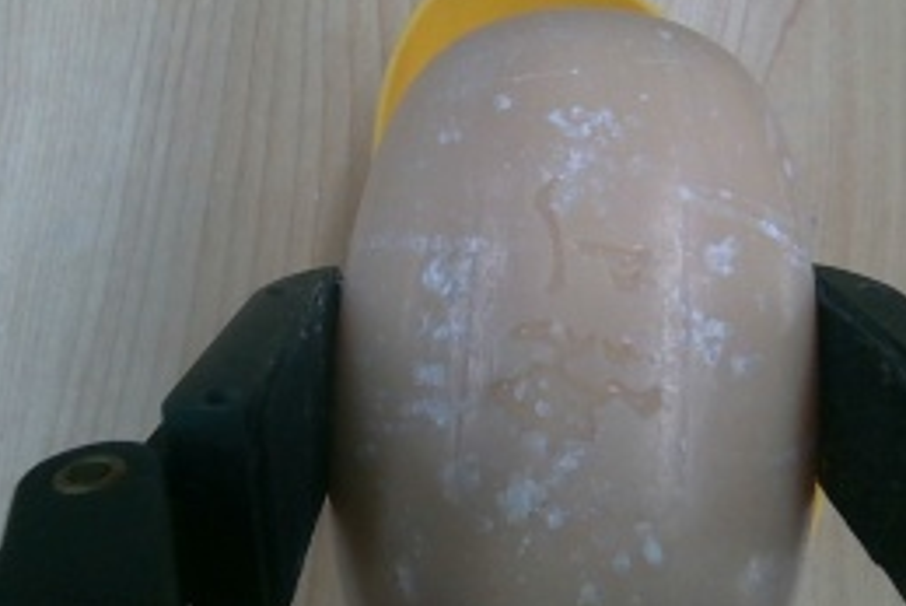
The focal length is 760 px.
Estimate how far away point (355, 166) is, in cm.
19.1
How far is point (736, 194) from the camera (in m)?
0.074
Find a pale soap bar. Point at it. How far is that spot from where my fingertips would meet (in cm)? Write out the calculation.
Where the fingertips would meet: pixel (566, 327), depth ≈ 11.2 cm
Pale soap bar: pixel (575, 338), depth ≈ 6.9 cm
Ahead = object depth − fingertip depth = 6.9 − 11.2 = -4.3 cm
Right of the fingertips ≈ -0.3 cm
Down from the fingertips ≈ -0.2 cm
Straight-line distance = √(ahead² + right² + down²) = √((-4.3)² + (-0.3)² + (-0.2)²) = 4.3 cm
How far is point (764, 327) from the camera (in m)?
0.071
